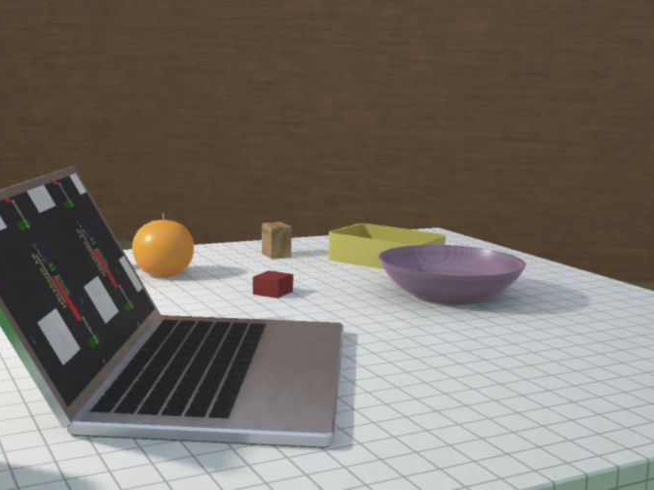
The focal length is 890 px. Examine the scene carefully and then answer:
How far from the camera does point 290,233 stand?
134.6cm

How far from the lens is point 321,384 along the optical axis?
78.7cm

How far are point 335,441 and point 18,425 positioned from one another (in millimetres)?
252

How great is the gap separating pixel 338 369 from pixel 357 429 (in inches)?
4.38

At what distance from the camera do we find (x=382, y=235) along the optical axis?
1411mm

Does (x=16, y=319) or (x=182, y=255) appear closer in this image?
(x=16, y=319)

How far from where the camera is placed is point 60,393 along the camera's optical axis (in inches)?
27.33

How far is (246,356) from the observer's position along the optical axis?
85.4cm

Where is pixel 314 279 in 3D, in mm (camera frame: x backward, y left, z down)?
(-1223, 17, 47)

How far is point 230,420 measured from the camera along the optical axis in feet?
2.300

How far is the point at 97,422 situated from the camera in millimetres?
689

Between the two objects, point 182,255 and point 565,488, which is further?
point 182,255

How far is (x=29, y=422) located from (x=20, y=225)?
17.2cm

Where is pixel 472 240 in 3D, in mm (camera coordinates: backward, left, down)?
(-1535, -250, -8)

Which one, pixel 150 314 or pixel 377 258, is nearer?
pixel 150 314

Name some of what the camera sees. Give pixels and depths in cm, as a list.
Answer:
- block [276, 240]: 133.8 cm
- laptop [123, 337]: 85.9 cm
- bowl [451, 264]: 122.5 cm

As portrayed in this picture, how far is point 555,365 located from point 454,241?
638 mm

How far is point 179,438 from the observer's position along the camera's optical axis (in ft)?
2.251
